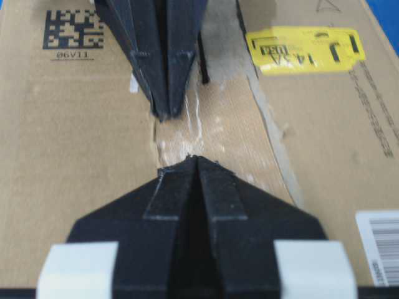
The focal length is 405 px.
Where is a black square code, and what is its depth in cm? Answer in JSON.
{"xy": [69, 30], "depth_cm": 21.2}
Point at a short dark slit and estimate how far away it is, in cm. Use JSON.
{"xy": [204, 65], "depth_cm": 19.9}
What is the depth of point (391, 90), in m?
0.203
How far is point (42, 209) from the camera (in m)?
0.164
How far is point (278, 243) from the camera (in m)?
0.085
